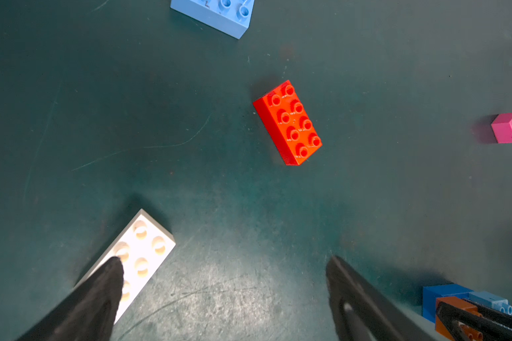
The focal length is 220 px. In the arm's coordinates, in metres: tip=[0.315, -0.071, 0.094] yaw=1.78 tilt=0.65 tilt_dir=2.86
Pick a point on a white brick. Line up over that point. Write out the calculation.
White brick: at (147, 247)
Where the gripper would land: (188, 228)
Error right in the picture ≈ -0.031 m
Error up in the picture ≈ -0.006 m
Picture right, in the arm's axes = (cos(yaw), sin(yaw)) = (cos(1.78), sin(1.78)) = (-0.208, 0.978)
Picture up, in the arm's axes = (-sin(yaw), cos(yaw)) = (-0.978, -0.208)
Move = error right * picture right + error up * picture up = -0.031 * (-0.208, 0.978) + (-0.006) * (-0.978, -0.208) = (0.012, -0.029) m
Goal = tip + move = (0.315, -0.071) + (0.012, -0.029) = (0.327, -0.100) m
Distance to move = sqrt(0.012^2 + (-0.029)^2) = 0.031 m
Lined up before the move (within 0.02 m)? 0.031 >= 0.02, so no
